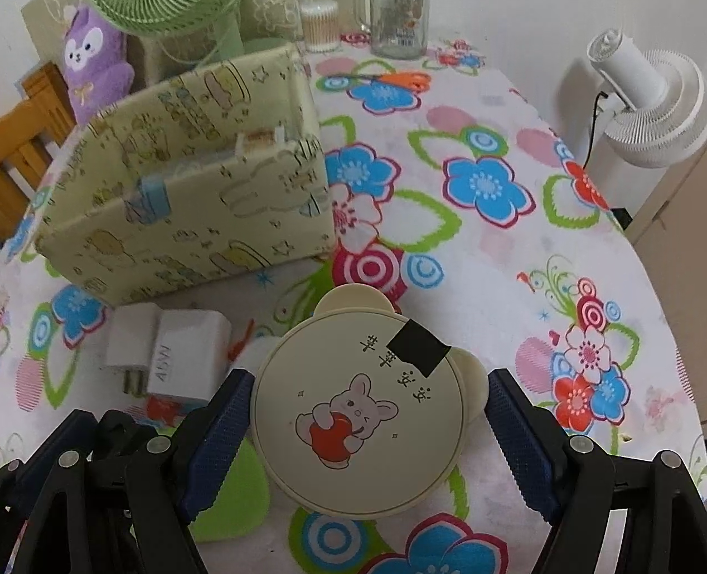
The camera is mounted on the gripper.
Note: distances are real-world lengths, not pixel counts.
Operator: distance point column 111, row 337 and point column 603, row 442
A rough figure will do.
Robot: 0.34m
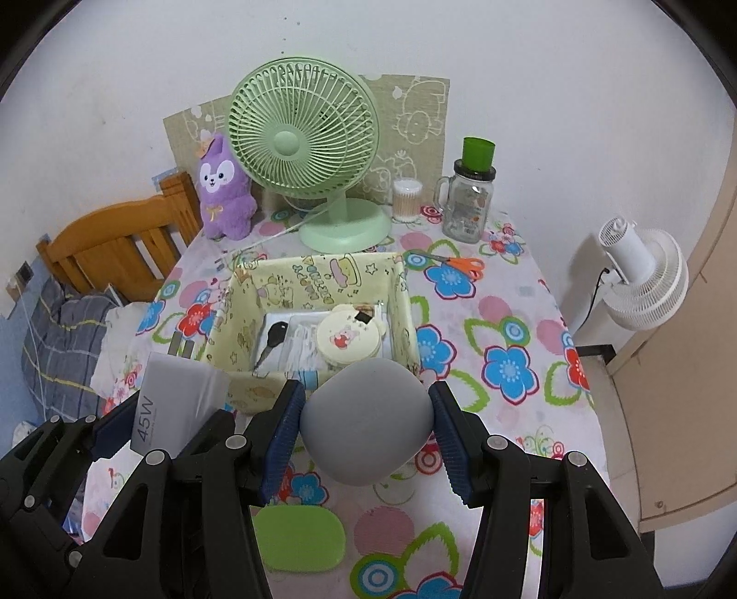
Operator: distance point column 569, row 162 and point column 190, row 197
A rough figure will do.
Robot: 0.87m
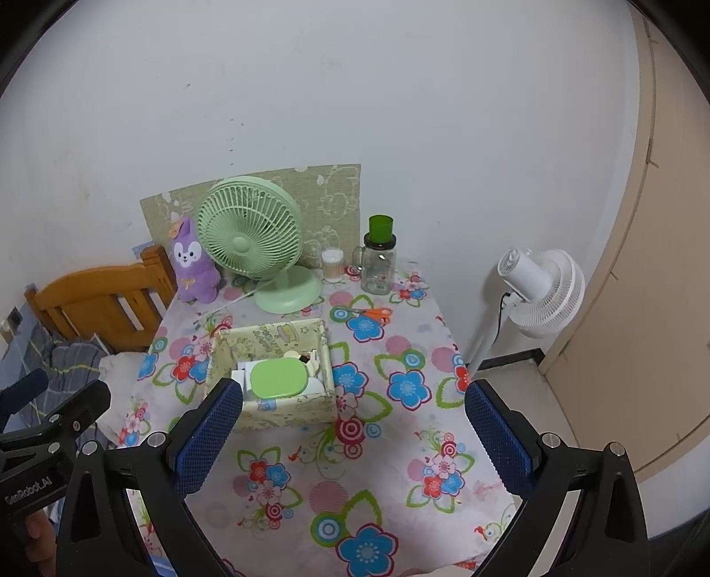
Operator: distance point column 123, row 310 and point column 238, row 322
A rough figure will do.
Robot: 0.59m
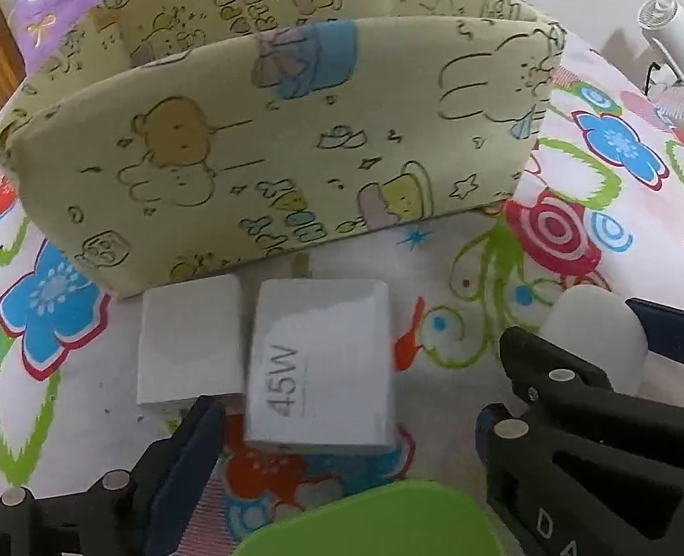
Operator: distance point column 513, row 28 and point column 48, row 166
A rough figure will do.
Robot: 0.15m
